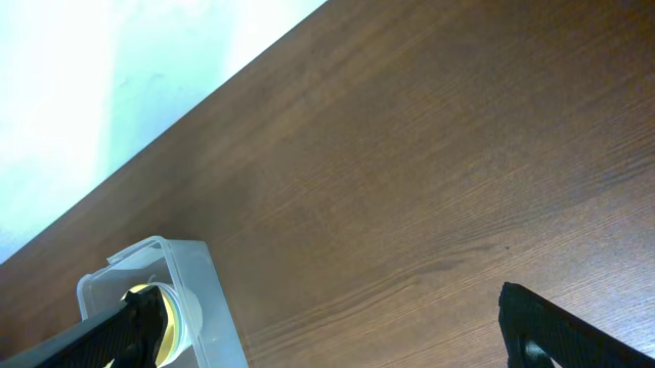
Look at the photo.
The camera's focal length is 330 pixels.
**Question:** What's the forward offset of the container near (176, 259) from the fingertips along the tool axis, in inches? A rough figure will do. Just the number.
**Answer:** 11

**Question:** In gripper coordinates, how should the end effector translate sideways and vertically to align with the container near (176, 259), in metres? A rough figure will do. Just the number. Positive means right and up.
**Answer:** [-0.20, -0.21]

